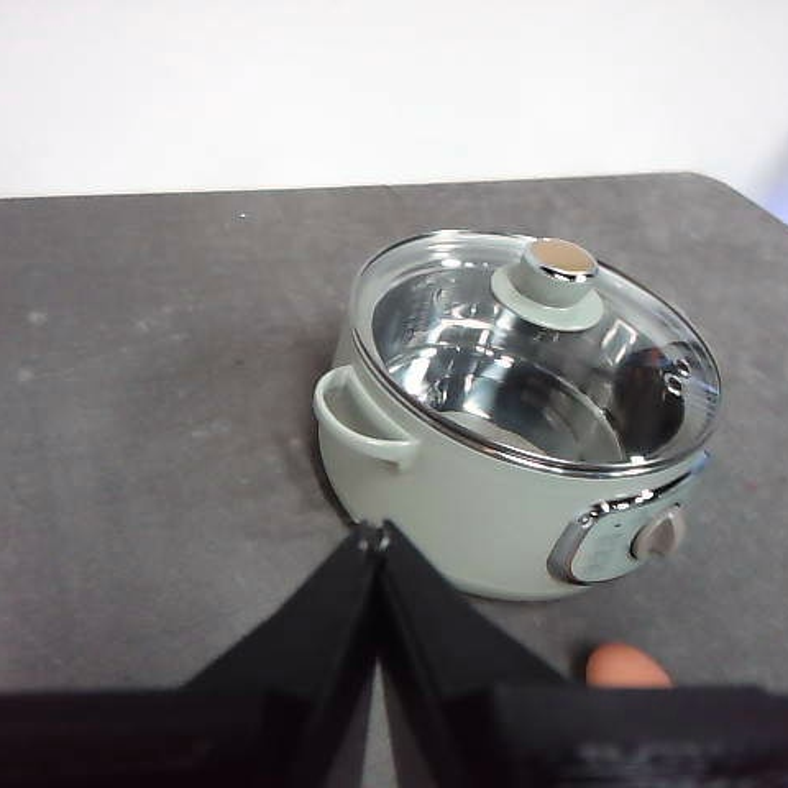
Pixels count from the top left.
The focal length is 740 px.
Is the strip of image to the left of the lid knob wider than the strip to its right?
A. yes B. no
=> A
If a perception system reported the lid knob's side relative to the gripper in the camera view with left and right swapped by a bug, which side would it report, right or left?
A. right B. left
=> B
If this photo were printed as a transparency, would the egg @ <616, 664> appear on the right or left when viewed face-up?
A. left B. right
=> B
